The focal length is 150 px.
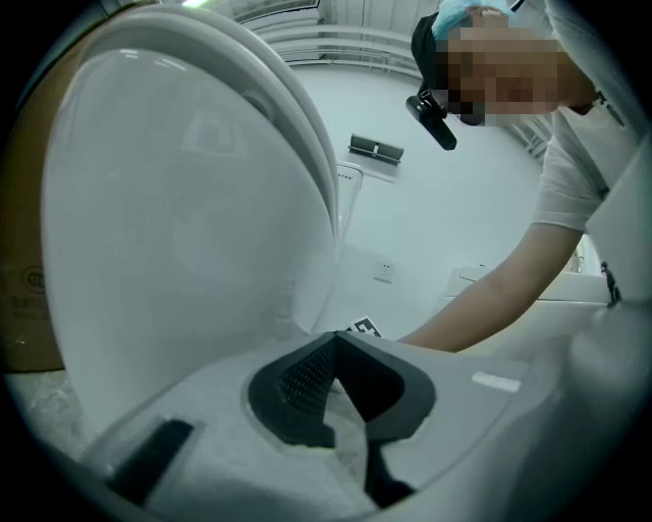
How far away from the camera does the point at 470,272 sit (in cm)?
41.7

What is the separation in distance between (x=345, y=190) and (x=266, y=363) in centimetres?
46.6

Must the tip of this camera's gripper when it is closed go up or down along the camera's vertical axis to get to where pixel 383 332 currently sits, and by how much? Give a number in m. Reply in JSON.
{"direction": "down", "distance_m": 0.269}

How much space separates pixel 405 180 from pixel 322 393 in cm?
92.3

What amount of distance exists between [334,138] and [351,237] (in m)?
0.651

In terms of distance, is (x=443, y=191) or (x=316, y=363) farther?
(x=443, y=191)

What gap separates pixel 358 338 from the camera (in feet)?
0.311

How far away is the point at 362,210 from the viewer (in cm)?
71.1

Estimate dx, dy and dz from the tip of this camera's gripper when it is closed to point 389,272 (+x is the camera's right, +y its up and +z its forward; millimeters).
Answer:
(247, -11, 540)

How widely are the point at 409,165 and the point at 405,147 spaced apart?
155 mm

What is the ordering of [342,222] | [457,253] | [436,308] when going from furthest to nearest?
[457,253], [436,308], [342,222]

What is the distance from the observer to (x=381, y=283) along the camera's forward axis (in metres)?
0.645

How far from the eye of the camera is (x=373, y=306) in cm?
62.9

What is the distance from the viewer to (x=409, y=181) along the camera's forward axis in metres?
0.735

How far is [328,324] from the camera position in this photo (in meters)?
0.620

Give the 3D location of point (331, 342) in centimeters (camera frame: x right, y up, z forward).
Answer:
(0.0, -5.8, 9.8)

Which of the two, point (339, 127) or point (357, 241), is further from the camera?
point (339, 127)

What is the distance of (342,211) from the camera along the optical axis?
43.3 cm

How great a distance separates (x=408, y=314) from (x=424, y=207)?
21.18 inches

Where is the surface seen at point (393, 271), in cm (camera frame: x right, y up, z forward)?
(27.4, -6.1, 65.1)

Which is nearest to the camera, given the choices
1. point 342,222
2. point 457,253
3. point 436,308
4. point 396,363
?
point 396,363

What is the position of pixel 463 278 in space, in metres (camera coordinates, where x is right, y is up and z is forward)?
(0.461, -0.073, 0.442)

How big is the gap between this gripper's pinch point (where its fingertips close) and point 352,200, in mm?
413

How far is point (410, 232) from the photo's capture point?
68.5cm

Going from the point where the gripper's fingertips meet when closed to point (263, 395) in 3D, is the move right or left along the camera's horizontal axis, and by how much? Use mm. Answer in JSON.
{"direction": "left", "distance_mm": 34}

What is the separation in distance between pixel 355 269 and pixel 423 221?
0.426 meters

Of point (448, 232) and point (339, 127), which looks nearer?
point (448, 232)
